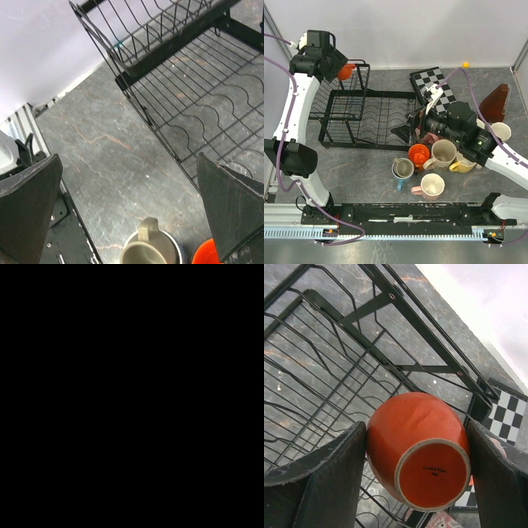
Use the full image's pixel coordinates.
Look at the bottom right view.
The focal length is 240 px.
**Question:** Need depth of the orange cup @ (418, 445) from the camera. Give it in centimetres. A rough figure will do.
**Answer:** Close to 11 cm.

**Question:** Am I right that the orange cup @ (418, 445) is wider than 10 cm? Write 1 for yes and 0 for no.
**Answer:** 0

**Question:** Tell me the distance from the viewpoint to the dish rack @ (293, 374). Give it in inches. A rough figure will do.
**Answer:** Looks like 14 in.

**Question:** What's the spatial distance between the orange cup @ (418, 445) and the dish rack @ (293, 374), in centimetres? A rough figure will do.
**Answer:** About 32 cm apart.

